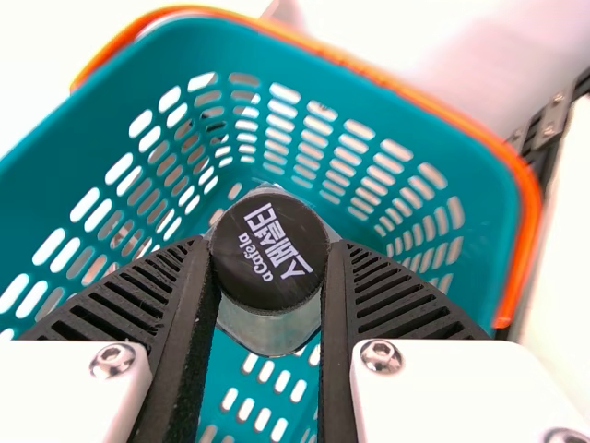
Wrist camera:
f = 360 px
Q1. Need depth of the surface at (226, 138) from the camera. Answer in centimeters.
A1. 35 cm

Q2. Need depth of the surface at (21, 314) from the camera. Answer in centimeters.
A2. 23 cm

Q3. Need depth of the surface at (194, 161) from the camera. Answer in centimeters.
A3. 34 cm

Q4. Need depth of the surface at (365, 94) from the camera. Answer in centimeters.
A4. 26 cm

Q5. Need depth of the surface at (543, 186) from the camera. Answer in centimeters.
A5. 30 cm

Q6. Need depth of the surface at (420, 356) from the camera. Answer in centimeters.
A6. 7 cm

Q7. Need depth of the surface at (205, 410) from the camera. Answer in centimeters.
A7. 33 cm

